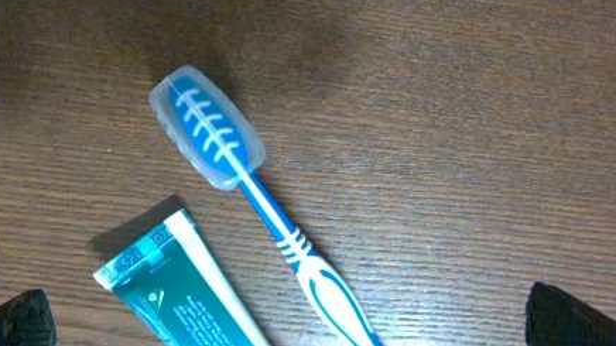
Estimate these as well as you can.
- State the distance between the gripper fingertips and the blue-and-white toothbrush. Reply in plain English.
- Around 0.054 metres to the blue-and-white toothbrush.
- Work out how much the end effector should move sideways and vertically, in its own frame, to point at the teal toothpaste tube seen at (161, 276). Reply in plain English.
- You'd move 0.035 metres to the left and 0.026 metres down.
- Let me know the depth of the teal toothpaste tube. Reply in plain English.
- 0.145 metres, roughly.
